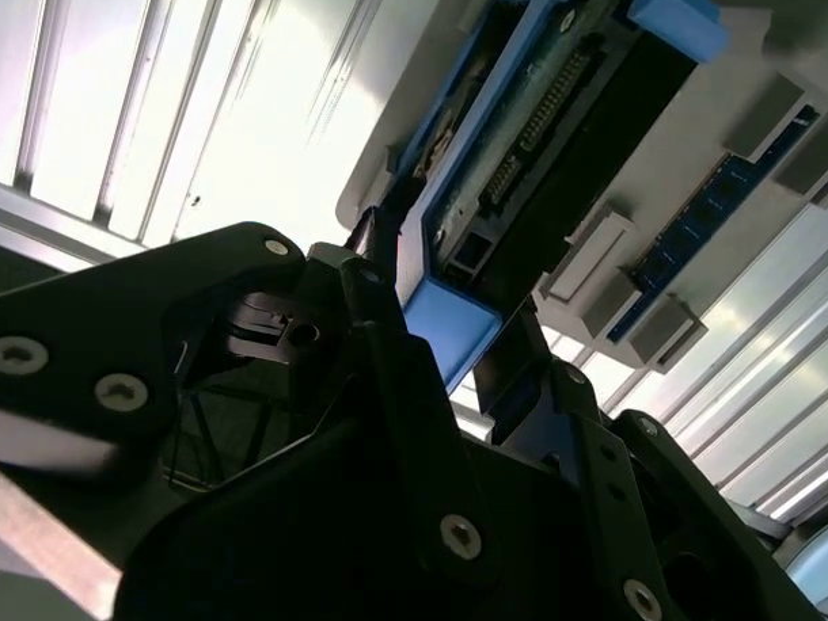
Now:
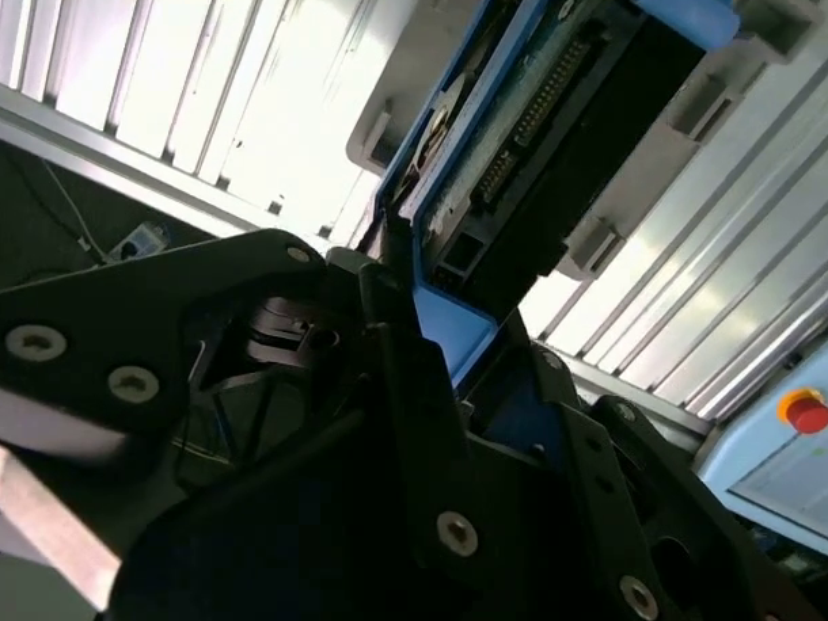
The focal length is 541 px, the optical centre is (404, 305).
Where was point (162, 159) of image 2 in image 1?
[94, 221]
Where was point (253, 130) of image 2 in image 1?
[213, 183]
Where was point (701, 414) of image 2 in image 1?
[775, 515]
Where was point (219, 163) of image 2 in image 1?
[169, 226]
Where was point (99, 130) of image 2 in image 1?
[7, 185]
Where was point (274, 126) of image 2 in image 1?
[241, 179]
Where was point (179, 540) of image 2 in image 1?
on the gripper
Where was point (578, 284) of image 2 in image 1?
[636, 370]
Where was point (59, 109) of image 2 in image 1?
out of view
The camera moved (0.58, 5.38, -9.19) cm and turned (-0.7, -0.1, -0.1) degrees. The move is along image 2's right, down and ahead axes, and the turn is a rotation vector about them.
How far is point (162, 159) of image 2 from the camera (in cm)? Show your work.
Same point in image 1: (94, 221)
Lens distortion: small
Corrected for the turn = (94, 221) rotated by (0.7, 0.1, 0.1) degrees = (95, 214)
Parallax in x = 95 - 162 = -67 px
Pixels from centre = 95 - 404 = -309 px
Depth = (focal length * move right - pixels from centre * move ahead) / parallax = (541 * 0.58 - (-309) * (-9.19)) / (-67) = (313.78 - 2839.71) / (-67) = -2525.93 / (-67) = 37.7 cm
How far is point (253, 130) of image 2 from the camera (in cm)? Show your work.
Same point in image 1: (213, 183)
Lens distortion: small
Corrected for the turn = (213, 183) rotated by (0.7, 0.1, 0.1) degrees = (214, 176)
Parallax in y = 176 - 130 = 46 px
Pixels from centre = 176 - 305 = -129 px
Depth = (focal length * move down - pixels from centre * move ahead) / parallax = (541 * 5.38 - (-129) * (-9.19)) / 46 = (2910.58 - 1185.51) / 46 = 1725.07 / 46 = 37.5 cm
